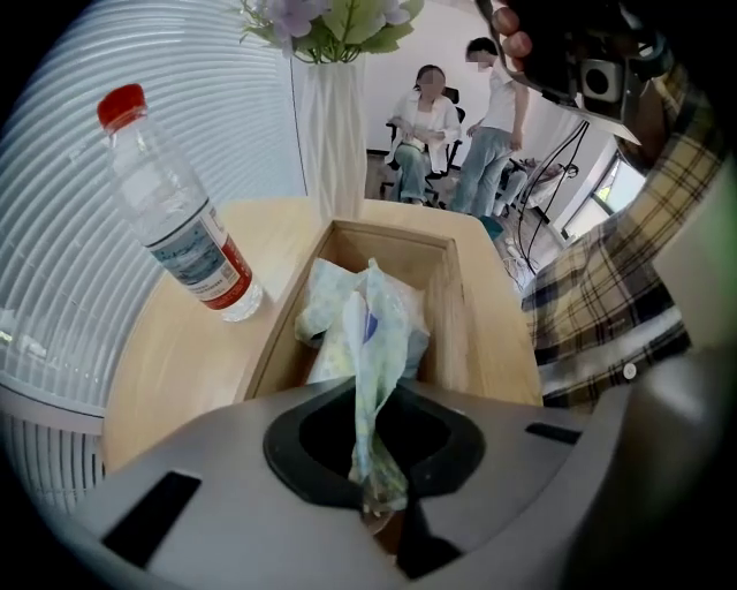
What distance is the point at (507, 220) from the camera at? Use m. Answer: 1.574 m.
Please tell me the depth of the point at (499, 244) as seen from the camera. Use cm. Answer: Around 135.1 cm.
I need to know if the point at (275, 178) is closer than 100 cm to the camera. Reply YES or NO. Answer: YES.
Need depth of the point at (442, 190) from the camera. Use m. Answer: Roughly 1.734 m.
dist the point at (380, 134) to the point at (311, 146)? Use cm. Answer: It's about 282.8 cm.
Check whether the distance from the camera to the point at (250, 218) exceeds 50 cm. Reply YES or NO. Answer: NO.
